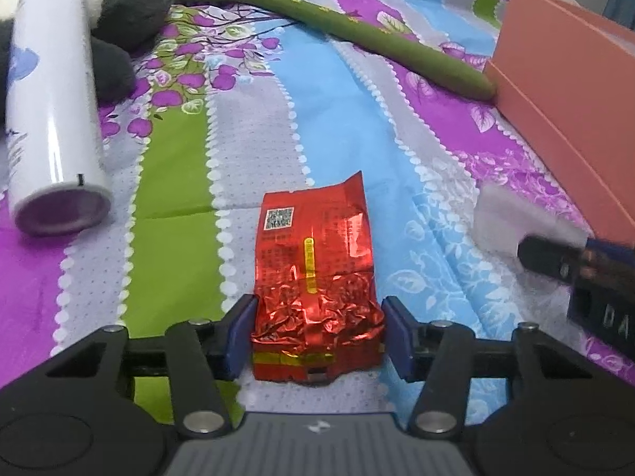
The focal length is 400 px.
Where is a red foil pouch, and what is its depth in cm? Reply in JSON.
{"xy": [320, 316], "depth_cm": 14.2}
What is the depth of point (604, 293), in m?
0.104
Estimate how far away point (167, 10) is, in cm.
33.2
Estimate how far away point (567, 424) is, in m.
0.050
